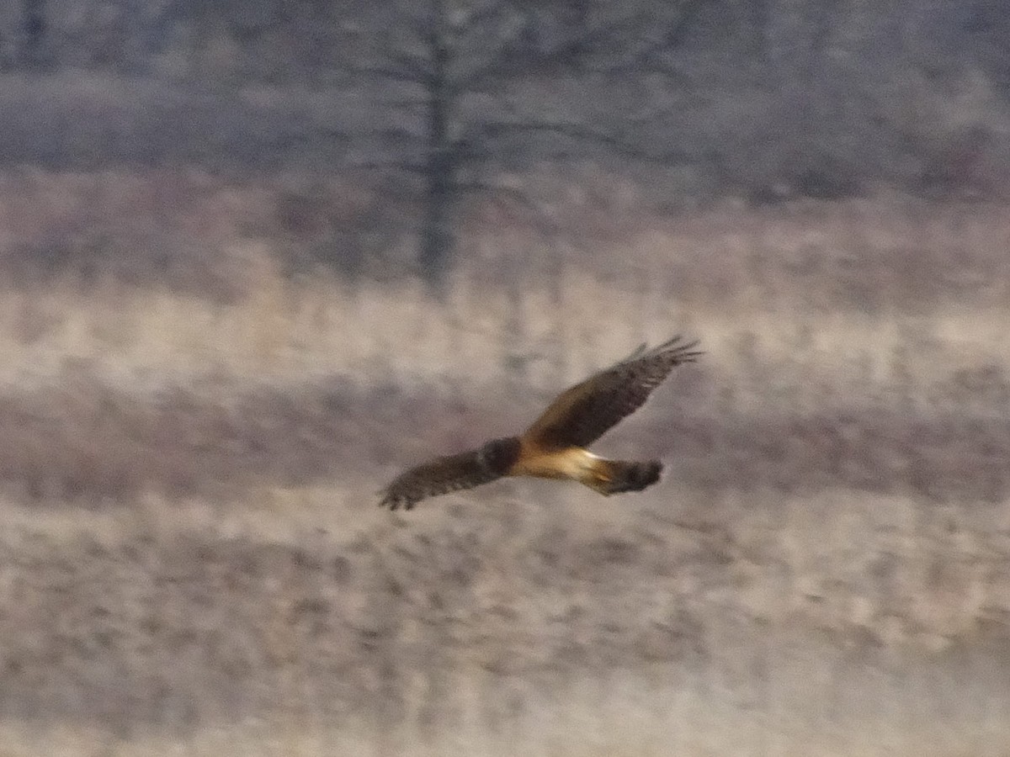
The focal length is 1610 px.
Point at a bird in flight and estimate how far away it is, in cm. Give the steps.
Position in the image: (557, 436)
Endpoints: (382, 505), (700, 354)
Size in pixels = sqrt((700 - 382)**2 + (505 - 354)**2) = 352 px
Real size ~ 94.0 cm
Distance from the camera = focal length * real size / size in pixels = 1610 * 94.0 / 352 = 429.9 cm
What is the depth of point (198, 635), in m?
4.613
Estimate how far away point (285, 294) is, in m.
4.513
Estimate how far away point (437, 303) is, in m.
4.511
